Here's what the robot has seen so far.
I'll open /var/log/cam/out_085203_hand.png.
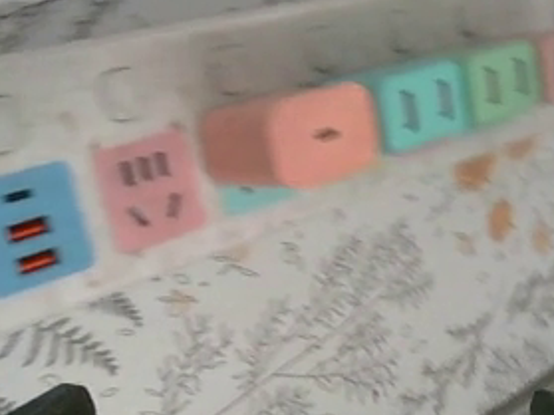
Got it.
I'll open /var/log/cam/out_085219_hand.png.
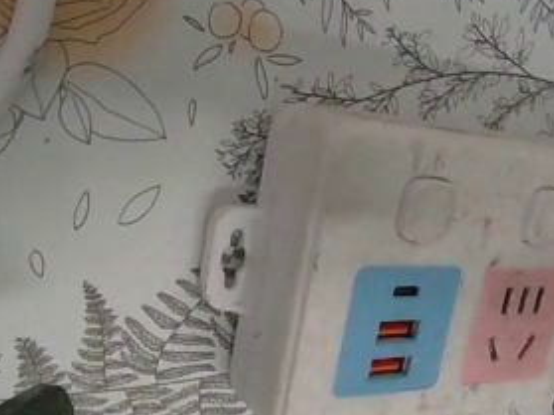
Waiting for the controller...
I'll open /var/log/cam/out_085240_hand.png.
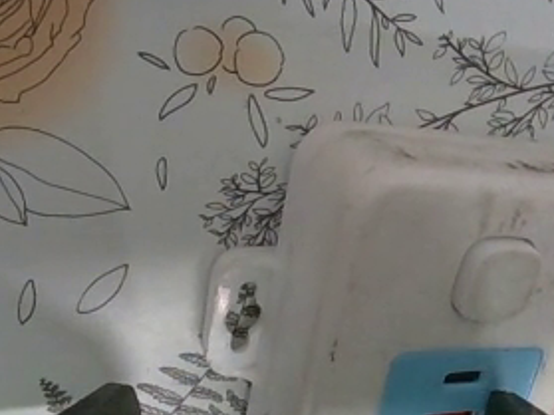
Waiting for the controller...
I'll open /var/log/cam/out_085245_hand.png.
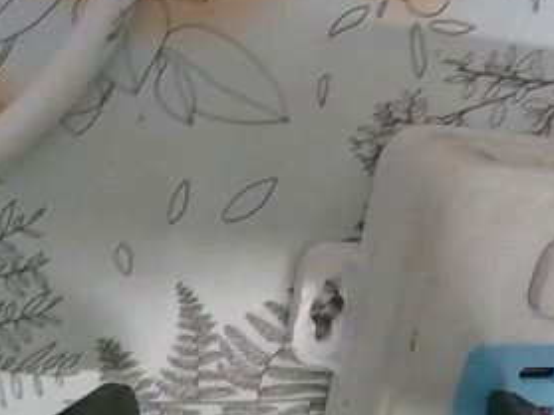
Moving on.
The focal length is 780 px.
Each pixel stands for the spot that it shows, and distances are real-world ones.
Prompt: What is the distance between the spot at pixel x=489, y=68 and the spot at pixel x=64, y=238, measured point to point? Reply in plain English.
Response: Estimated: 0.087 m.

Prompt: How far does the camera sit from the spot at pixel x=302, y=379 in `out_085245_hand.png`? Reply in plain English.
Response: About 0.170 m from the camera.

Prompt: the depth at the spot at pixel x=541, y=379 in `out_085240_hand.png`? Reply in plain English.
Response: The depth is 0.147 m.

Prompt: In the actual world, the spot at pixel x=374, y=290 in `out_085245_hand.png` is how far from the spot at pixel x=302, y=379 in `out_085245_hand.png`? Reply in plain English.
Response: Best guess: 0.035 m.

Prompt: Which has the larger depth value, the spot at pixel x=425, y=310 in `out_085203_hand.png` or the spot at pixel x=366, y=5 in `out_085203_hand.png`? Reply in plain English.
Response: The spot at pixel x=425, y=310 in `out_085203_hand.png` is the more distant one.

